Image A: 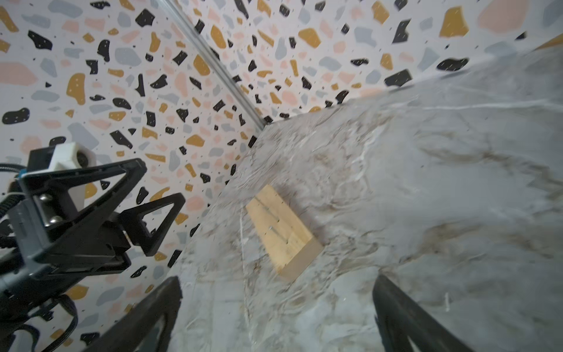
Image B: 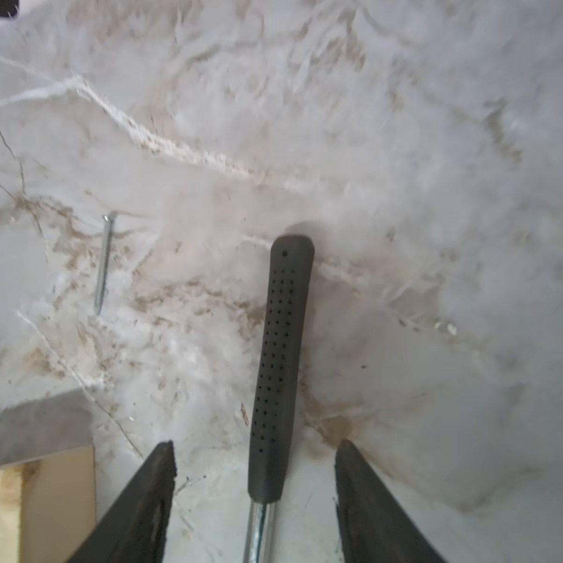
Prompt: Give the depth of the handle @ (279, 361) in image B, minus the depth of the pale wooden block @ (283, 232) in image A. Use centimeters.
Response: -21.5cm

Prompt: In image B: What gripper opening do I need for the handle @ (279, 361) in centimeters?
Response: 1.7cm

